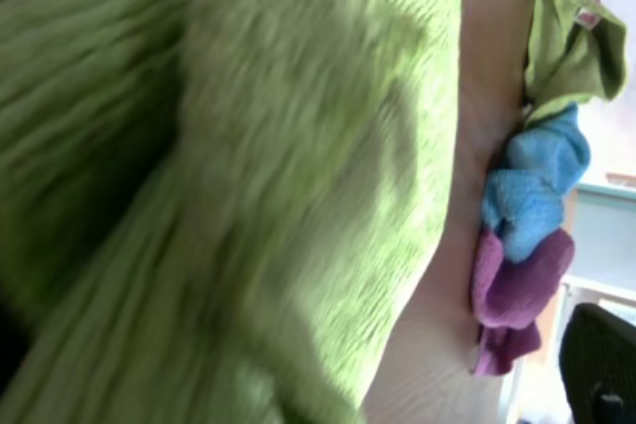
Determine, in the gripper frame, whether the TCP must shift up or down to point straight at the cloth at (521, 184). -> down
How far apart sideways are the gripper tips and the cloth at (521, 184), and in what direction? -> 15.7 cm to the right
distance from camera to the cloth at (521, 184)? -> ~40.6 cm
